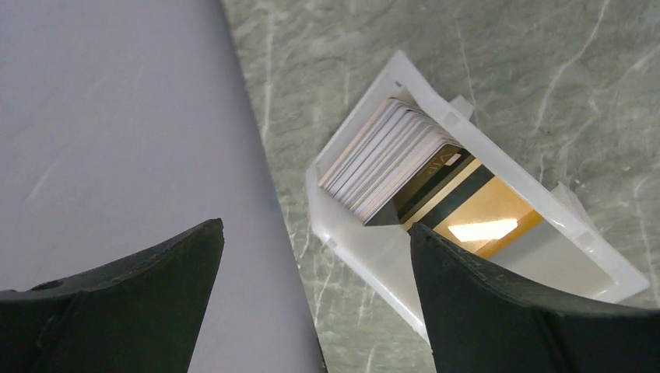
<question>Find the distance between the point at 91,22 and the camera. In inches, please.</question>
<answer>I'd say 8.6 inches.</answer>
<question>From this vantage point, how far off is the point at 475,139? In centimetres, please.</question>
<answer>I'd estimate 17.3 centimetres.</answer>
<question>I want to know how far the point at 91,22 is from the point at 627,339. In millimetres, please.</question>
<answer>Roughly 293 millimetres.</answer>
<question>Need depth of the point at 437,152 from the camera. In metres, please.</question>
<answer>About 0.212 metres.</answer>
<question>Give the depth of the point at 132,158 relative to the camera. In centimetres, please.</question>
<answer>That's 23.6 centimetres.</answer>
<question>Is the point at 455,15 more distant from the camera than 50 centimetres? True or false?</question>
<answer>false</answer>
